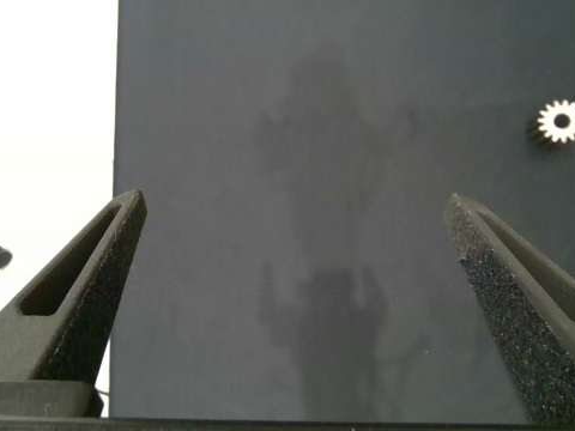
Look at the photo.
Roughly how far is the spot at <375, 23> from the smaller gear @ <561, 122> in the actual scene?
8.6 inches
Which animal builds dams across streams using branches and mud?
The beaver
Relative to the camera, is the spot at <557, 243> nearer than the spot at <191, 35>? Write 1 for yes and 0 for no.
1
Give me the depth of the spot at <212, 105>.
18.1 inches
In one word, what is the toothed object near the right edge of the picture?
Gear
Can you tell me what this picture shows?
Two dark gripper fingers reach over a dark, flat surface with a small gear at the right and a bright white area at the left.
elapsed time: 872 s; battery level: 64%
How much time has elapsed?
872 seconds
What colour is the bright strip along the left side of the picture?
White
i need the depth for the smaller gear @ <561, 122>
15.7 inches
